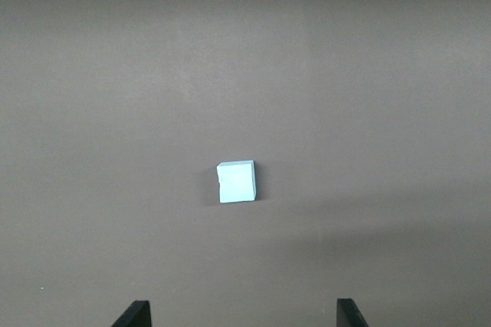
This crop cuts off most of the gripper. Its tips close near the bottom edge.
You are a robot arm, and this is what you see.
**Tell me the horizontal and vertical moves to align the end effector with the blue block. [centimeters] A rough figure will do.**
4 left / 7 up

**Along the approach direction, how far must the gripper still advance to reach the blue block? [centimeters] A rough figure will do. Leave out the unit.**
37

